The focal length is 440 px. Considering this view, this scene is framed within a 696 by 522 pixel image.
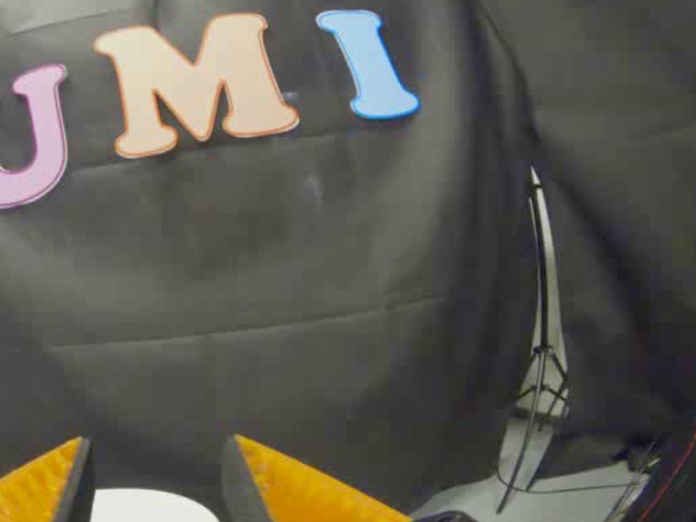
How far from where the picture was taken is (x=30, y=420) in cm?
57.3

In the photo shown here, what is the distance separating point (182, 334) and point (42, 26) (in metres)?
0.798

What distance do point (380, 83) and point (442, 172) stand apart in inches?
9.04

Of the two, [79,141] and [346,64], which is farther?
[346,64]

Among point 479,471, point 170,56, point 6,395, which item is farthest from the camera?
point 479,471

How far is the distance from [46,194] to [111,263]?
194 millimetres

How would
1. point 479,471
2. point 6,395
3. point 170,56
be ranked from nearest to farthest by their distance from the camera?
point 6,395 → point 170,56 → point 479,471

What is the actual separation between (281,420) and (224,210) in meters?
0.423

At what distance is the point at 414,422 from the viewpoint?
2.566 feet

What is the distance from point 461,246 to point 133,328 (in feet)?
2.015

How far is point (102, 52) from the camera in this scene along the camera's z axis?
2.160ft

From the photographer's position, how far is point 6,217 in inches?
23.41

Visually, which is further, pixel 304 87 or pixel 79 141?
pixel 304 87

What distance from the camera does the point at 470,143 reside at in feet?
2.748

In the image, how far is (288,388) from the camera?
70.8 centimetres

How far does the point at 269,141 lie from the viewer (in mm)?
735

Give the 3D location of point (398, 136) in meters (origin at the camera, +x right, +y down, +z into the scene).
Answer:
(0.110, -0.261, 0.803)

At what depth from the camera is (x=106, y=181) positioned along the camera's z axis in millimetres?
652

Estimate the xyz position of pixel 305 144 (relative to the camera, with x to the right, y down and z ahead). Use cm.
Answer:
(-6.5, -23.4, 75.4)

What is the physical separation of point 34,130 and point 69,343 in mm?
467

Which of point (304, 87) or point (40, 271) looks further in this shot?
point (304, 87)

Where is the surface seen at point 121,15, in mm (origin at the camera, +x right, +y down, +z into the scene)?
(-405, -590, 674)

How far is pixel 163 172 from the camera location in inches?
26.77
